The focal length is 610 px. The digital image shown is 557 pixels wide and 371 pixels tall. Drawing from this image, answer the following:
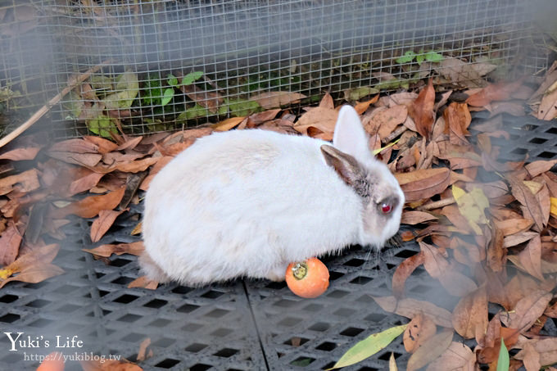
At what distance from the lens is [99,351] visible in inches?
80.4

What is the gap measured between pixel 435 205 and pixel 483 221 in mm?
206

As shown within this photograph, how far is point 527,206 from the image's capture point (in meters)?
2.49

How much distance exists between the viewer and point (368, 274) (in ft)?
7.61

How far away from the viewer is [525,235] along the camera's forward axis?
2.39 metres

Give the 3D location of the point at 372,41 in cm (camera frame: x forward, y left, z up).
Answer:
(304, -46, 71)

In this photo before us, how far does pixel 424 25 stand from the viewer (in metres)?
3.05

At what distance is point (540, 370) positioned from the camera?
1.96 m

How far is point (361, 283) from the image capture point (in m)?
2.29

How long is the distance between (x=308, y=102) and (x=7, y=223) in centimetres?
151

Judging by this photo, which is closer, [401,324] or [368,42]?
[401,324]

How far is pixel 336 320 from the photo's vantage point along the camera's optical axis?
213 cm

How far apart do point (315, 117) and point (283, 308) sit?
1.13 m

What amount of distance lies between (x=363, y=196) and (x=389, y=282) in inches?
13.1

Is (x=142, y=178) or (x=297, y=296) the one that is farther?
(x=142, y=178)

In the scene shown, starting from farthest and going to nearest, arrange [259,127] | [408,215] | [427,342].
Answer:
[259,127] > [408,215] > [427,342]

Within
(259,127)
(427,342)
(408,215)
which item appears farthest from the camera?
(259,127)

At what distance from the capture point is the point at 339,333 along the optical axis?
2088mm

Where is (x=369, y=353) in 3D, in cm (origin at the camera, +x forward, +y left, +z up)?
(202, -30, -55)

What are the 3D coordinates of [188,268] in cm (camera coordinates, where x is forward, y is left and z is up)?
(216, 32, -29)

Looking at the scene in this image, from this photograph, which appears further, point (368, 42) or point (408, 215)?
point (368, 42)

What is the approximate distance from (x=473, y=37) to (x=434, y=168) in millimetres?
819

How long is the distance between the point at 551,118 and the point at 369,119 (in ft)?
2.83
